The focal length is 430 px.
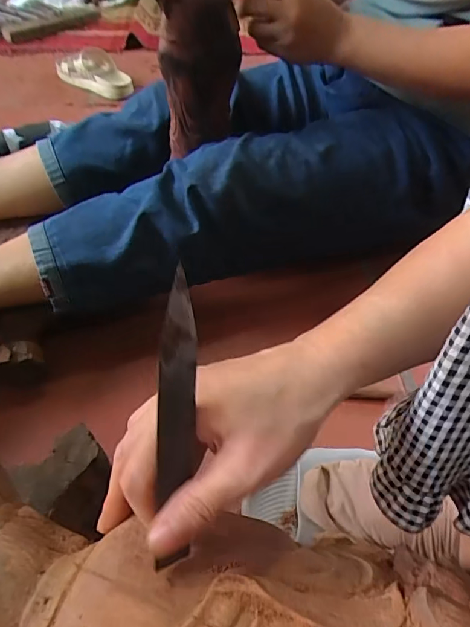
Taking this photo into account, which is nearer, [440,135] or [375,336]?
[375,336]

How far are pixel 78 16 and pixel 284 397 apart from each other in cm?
140.7

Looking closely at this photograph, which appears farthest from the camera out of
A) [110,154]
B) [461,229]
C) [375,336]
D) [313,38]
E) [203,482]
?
[110,154]

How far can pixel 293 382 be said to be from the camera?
0.213m

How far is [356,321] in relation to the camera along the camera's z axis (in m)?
0.244

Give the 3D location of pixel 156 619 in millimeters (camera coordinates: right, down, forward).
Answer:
(-37, 145, 205)

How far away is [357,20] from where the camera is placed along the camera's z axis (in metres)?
0.492

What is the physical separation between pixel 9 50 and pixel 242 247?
105.1cm

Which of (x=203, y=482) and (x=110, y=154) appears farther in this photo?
(x=110, y=154)

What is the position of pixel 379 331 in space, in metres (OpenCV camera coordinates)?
(0.080, 0.010, 0.239)

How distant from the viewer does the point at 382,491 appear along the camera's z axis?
285mm

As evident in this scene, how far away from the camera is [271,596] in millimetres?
219

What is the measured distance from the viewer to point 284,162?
0.500 m

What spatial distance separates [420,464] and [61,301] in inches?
15.37

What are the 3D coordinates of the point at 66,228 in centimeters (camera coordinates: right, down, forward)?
(-18.5, -9.4, 47.6)

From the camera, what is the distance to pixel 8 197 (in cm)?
56.0

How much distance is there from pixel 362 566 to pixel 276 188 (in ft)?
1.239

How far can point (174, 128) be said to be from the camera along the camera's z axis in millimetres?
516

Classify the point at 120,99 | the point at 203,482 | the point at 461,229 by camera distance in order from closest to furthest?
the point at 203,482
the point at 461,229
the point at 120,99

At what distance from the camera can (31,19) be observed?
4.163 ft

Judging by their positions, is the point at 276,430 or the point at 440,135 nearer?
the point at 276,430

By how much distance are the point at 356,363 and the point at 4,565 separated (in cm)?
21.0

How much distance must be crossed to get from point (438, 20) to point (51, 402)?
0.656 m
